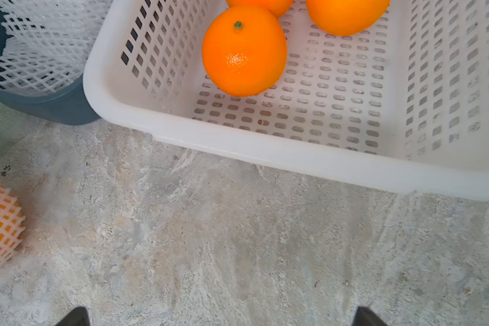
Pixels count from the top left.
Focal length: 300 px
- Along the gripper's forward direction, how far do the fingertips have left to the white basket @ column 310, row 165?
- 7.8 cm
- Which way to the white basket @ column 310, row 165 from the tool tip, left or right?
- right
